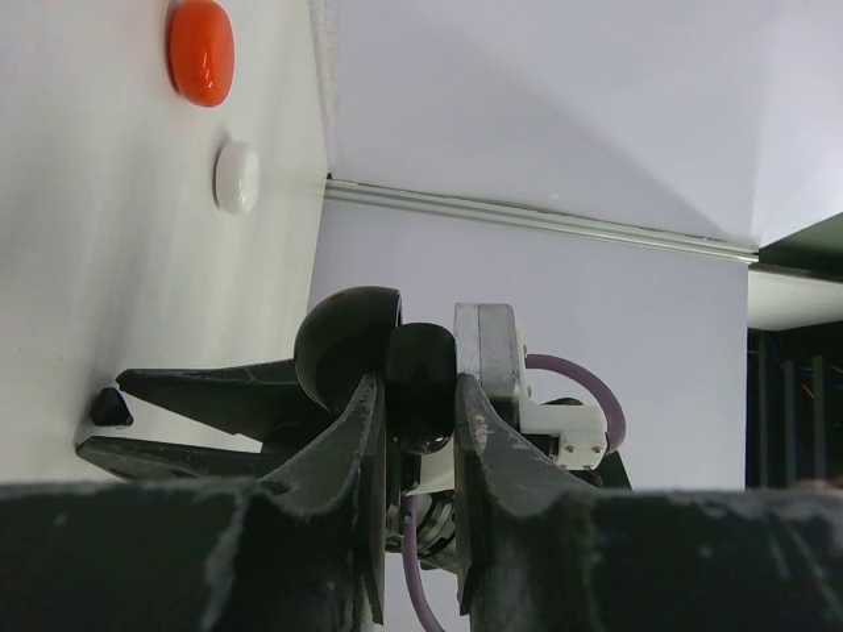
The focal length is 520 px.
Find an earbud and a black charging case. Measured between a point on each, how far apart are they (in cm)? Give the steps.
Earbud: at (107, 406), depth ≈ 20.8 cm
Black charging case: at (422, 352), depth ≈ 13.1 cm
Offset in the image plane ≈ 13.3 cm
Depth offset = 20.8 - 13.1 = 7.7 cm
Straight-line distance = √(offset in the image plane² + depth offset²) = √(13.3² + 7.7²) = 15.4 cm
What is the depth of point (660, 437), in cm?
101.8
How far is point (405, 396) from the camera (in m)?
0.13
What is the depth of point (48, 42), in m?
0.16
